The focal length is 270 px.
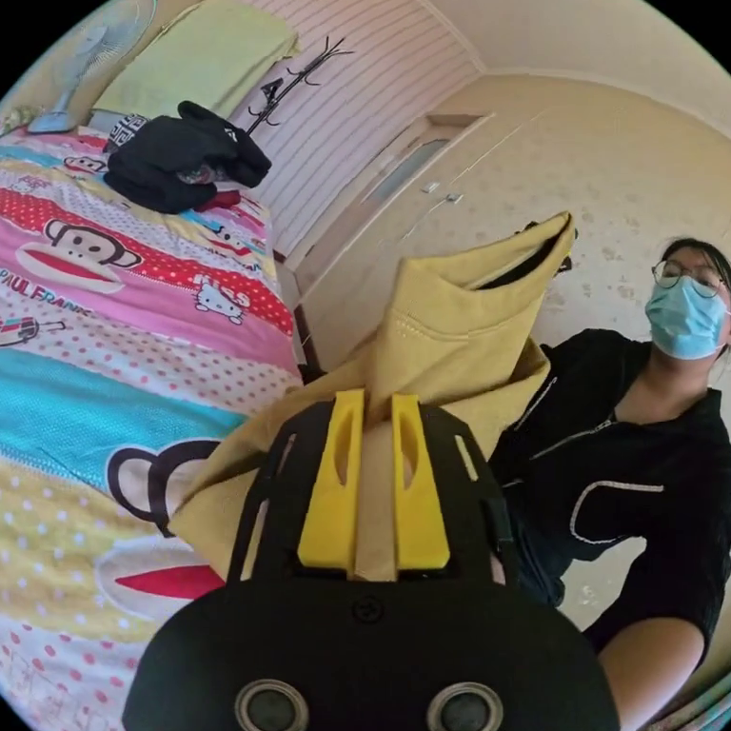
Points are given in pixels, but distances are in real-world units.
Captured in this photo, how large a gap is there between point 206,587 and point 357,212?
2.801 meters

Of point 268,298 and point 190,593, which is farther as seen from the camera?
point 268,298

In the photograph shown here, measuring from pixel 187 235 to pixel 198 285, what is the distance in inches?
9.29

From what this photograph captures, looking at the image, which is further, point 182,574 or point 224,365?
point 224,365

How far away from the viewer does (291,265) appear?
307.1 cm

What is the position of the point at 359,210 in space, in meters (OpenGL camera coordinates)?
(-0.072, 1.498, -2.394)

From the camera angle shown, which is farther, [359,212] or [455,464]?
[359,212]

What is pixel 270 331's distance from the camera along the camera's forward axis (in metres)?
0.455

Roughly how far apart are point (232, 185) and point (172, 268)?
26.13 inches

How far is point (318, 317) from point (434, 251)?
1.047 meters

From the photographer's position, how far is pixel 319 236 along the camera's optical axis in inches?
114.10

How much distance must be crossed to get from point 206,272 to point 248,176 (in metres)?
0.630

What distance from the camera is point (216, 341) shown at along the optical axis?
0.354 meters

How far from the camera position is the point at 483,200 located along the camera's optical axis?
1255 mm

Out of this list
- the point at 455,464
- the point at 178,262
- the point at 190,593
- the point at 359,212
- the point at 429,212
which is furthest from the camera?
the point at 359,212

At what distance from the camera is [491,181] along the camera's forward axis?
49.23 inches

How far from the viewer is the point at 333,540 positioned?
6.1 cm

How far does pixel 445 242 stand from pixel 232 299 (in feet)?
4.073

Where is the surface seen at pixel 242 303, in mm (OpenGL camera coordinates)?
(-223, 117, -458)

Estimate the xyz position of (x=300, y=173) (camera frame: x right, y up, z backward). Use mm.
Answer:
(-671, 1960, -2338)

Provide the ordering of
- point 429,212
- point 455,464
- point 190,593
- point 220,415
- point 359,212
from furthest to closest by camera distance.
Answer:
point 359,212
point 429,212
point 220,415
point 190,593
point 455,464

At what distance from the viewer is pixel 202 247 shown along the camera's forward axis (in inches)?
20.35

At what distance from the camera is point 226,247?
58.7 centimetres
